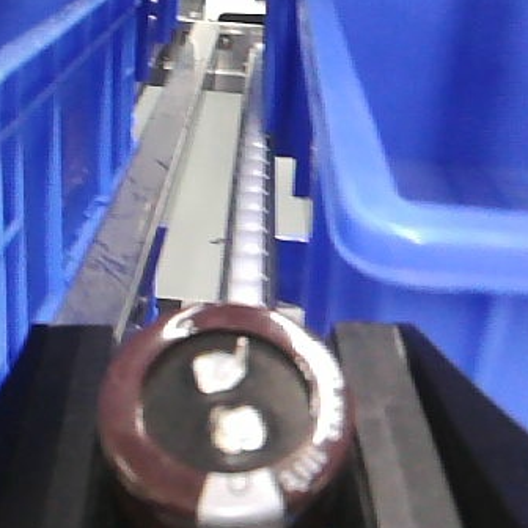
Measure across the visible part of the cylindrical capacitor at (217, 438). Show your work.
Real size ≈ 2.6 cm
Endpoints: (101, 438), (351, 438)
Apparent size = 351 - 101 = 250 px
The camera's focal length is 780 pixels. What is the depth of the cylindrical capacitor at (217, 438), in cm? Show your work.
Distance from the camera = focal length × real size / apparent size = 780 × 2.6 / 250 = 8.1 cm
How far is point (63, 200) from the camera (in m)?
0.44
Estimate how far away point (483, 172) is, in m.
0.65
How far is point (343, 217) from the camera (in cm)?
21.0
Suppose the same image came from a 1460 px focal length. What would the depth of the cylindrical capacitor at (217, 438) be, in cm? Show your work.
Distance from the camera = focal length × real size / apparent size = 1460 × 2.6 / 250 = 15.2 cm
